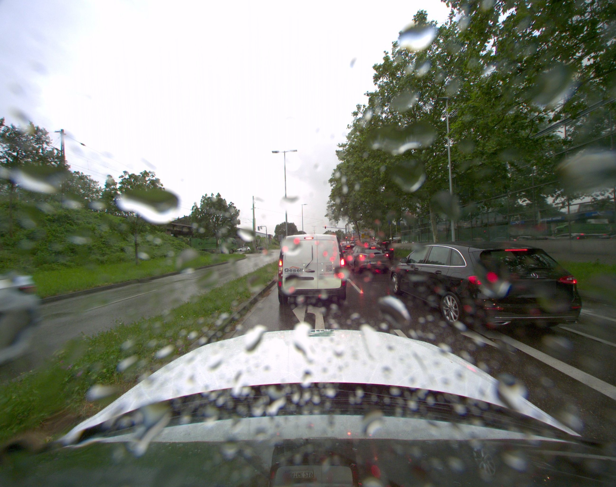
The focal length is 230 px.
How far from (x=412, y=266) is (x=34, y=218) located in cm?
2947

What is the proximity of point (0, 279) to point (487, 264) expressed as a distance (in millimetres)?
7585

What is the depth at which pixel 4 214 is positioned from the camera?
17.4 m

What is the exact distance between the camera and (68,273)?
4503 millimetres

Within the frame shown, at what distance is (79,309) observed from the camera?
4.49 meters

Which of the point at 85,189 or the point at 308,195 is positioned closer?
the point at 308,195

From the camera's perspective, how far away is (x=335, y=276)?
5587mm

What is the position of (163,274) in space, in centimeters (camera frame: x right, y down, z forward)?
(-949, 203, 1469)

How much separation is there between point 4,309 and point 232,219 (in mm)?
29958

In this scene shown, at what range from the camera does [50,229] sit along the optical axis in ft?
61.7

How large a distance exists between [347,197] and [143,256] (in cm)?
2447

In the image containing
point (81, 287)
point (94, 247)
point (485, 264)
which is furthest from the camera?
point (94, 247)

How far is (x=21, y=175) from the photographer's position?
16260 mm

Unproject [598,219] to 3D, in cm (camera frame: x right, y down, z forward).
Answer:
(1853, -144, 1495)

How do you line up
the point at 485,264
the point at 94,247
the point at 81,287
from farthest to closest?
the point at 94,247 > the point at 81,287 > the point at 485,264

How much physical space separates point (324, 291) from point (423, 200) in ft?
51.3

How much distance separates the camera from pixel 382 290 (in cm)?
1118

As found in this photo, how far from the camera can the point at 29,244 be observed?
15058 millimetres

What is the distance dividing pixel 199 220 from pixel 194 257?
25.0ft

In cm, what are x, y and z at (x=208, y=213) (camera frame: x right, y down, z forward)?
(-1382, -381, 3079)

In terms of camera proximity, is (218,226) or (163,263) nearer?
(163,263)

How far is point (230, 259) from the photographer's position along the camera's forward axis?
89.5 feet

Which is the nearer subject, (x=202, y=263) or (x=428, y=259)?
(x=428, y=259)
